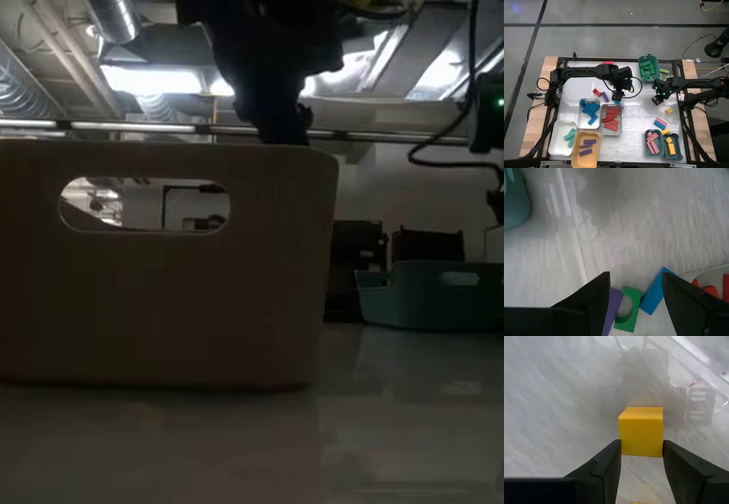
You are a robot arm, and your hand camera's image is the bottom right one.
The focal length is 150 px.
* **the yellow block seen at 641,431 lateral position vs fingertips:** left by 0.002 m
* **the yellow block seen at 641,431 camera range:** 0.104 m
